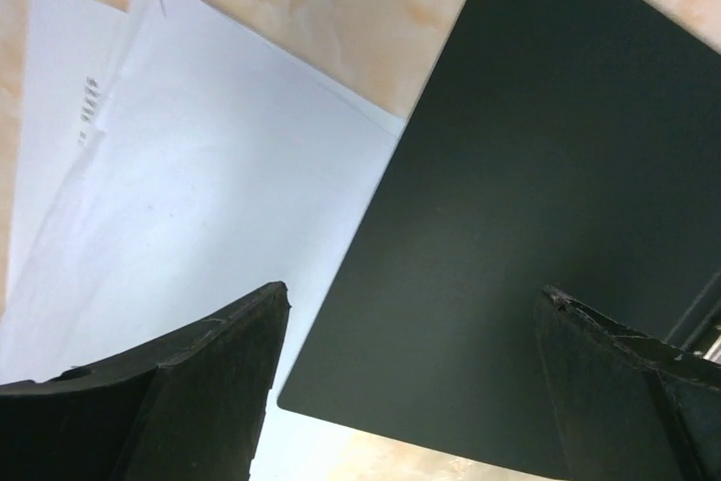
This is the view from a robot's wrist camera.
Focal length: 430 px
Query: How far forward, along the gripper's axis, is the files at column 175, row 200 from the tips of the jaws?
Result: 3.1 inches
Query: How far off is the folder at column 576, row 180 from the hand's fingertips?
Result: 6.0 inches
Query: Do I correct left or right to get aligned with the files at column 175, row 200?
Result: left
